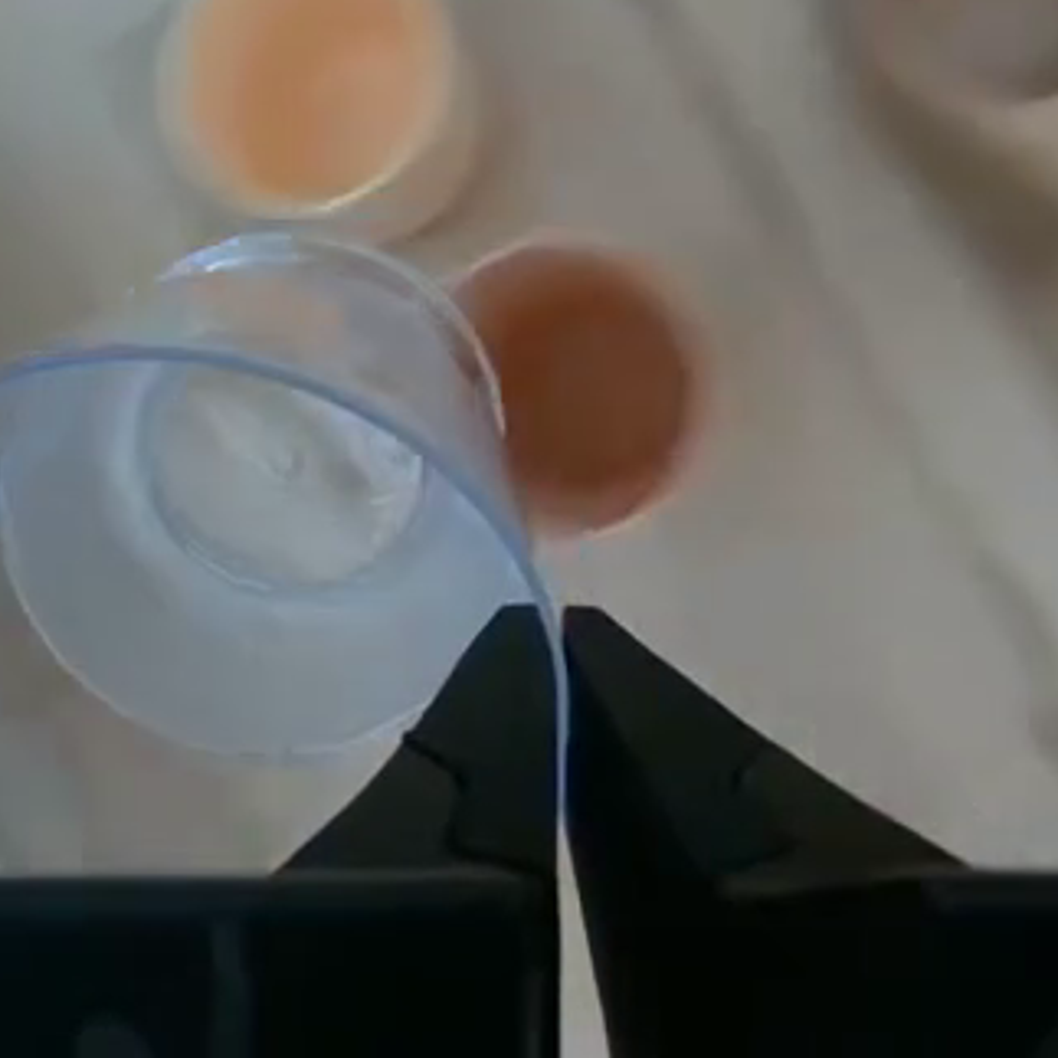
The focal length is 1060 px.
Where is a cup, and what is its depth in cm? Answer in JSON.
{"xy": [312, 76], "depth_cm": 39.1}
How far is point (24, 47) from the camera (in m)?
0.428
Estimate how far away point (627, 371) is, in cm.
27.2
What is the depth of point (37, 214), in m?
0.432
